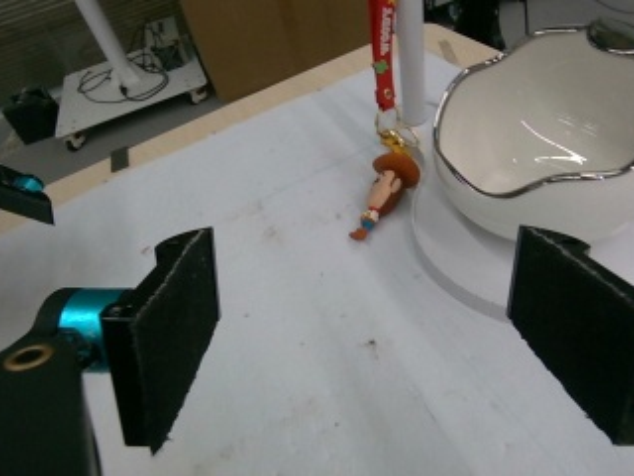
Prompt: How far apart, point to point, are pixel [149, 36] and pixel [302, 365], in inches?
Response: 86.3in

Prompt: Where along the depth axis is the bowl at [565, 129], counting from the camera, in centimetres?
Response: 28.1cm

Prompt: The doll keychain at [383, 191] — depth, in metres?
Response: 0.316m

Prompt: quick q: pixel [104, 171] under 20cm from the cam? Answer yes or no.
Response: no

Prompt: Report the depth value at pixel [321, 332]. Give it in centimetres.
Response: 27.3cm

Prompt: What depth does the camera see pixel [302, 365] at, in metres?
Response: 0.260m

